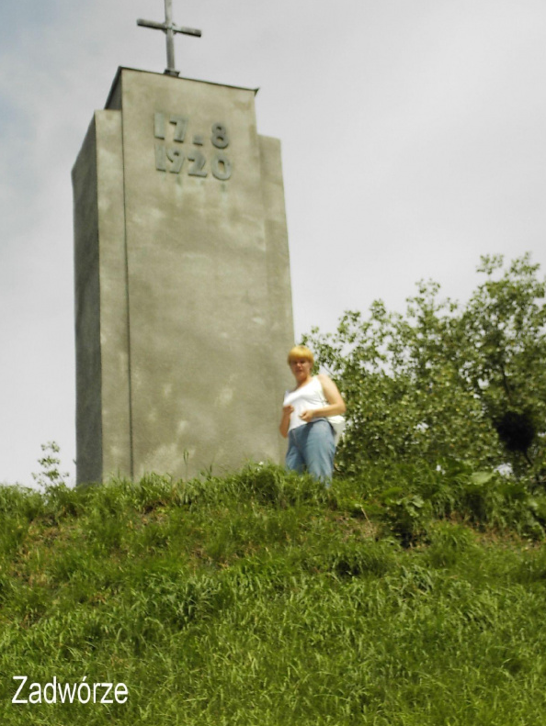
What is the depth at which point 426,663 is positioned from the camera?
198 inches

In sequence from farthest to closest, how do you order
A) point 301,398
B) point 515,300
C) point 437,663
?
point 515,300, point 301,398, point 437,663

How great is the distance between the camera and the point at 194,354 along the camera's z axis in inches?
367

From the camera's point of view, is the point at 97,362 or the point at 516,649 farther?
the point at 97,362

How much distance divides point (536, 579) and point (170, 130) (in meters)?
6.35

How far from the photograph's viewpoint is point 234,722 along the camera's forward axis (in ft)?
14.8

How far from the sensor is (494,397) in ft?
74.4

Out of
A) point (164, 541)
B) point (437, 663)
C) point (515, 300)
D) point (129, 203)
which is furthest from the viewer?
point (515, 300)

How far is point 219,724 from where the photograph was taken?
4.51 meters

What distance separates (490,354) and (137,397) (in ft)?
52.9

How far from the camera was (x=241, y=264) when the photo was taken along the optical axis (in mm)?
9841

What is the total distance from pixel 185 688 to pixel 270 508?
2464 mm

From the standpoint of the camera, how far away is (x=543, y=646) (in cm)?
535

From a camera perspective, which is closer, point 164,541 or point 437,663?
point 437,663

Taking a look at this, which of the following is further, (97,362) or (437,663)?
(97,362)

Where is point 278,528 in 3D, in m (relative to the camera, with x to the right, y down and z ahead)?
(0.05, 1.26, 6.76)

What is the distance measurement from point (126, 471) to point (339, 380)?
11.7 meters

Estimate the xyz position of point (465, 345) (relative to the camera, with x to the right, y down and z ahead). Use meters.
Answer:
(5.06, -0.46, 23.30)

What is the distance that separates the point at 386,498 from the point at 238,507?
120cm

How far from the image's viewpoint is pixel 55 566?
6.42 m

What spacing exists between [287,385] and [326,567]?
3.68 meters

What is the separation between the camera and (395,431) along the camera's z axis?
19036 mm

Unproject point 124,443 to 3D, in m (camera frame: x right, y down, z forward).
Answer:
(-1.48, 0.81, 8.86)
